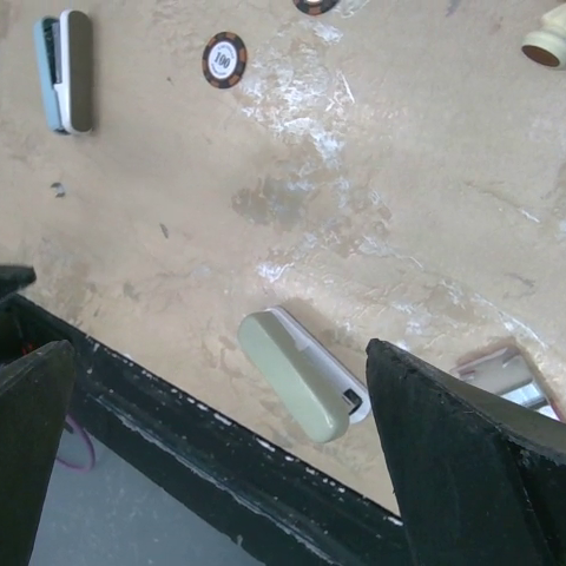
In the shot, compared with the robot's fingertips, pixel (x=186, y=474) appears lower.
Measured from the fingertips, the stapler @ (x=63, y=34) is 16.1in away.
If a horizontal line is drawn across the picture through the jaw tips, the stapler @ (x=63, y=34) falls above it.
